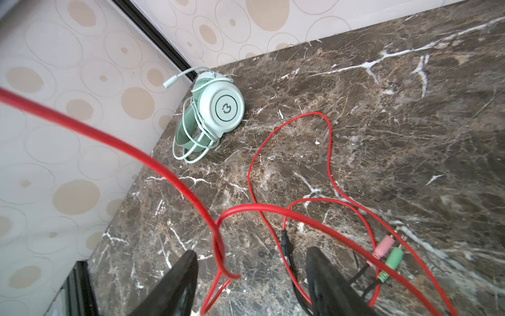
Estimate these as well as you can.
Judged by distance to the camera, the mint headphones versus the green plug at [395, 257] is farther.
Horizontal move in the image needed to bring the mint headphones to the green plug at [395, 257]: right.
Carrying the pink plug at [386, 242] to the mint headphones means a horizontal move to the left in the frame.
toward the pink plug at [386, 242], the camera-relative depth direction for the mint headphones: closer
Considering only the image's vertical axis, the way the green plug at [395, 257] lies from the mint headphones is down.
